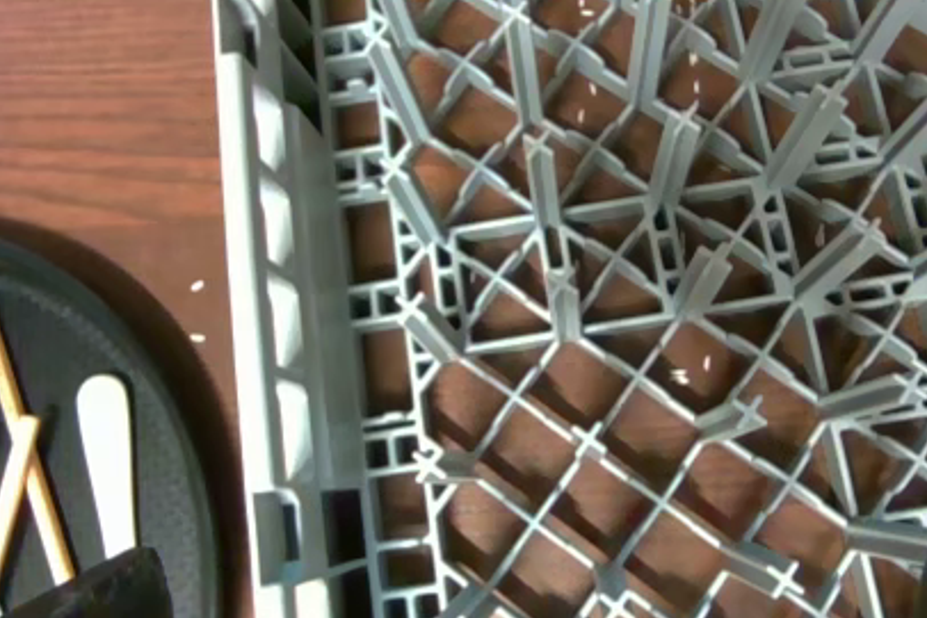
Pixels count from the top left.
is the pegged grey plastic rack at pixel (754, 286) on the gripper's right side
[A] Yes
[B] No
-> [A] Yes
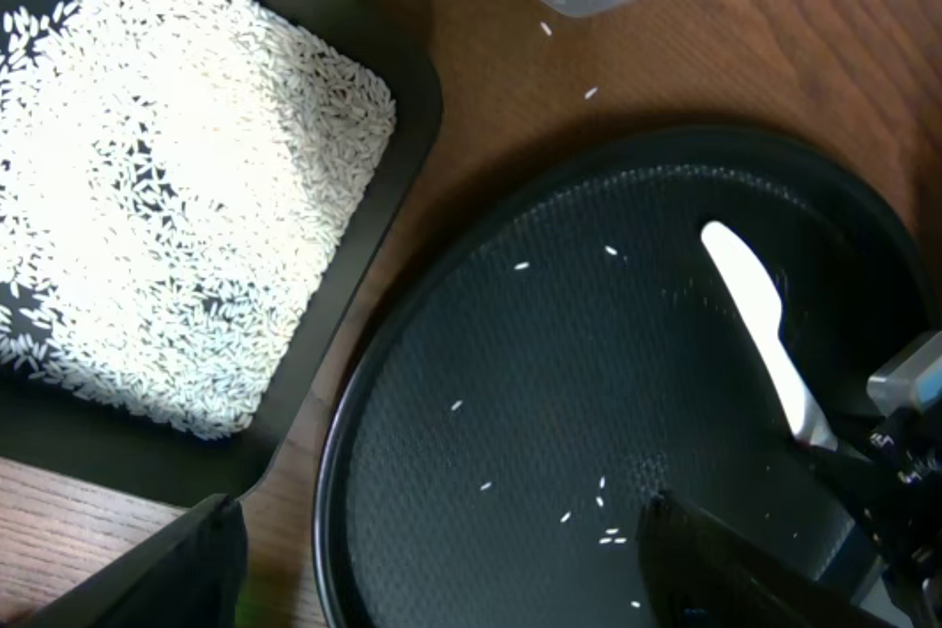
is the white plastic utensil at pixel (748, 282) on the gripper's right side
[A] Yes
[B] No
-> [A] Yes
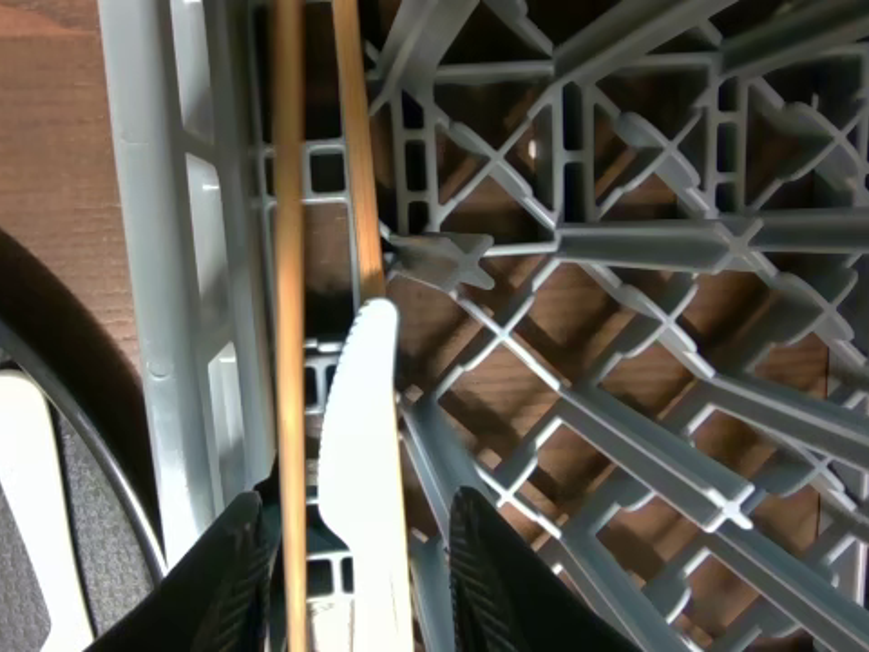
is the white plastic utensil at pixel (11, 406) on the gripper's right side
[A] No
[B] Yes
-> [A] No
